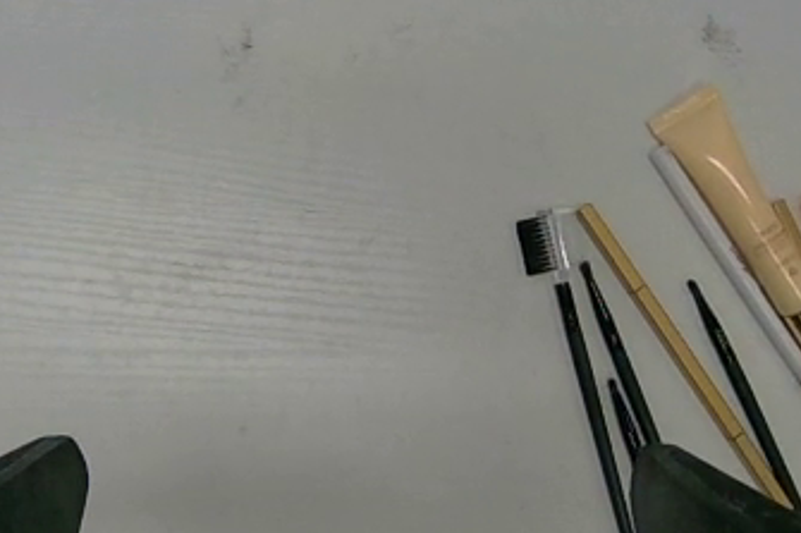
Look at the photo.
Q: If this photo were flipped horizontally, which side would the beige tube be on, left or right?
1) left
2) right
A: 1)
Q: Splitting the photo down the middle, which half would be safe to throw away if the beige tube is needed, left or right?
1) left
2) right
A: 1)
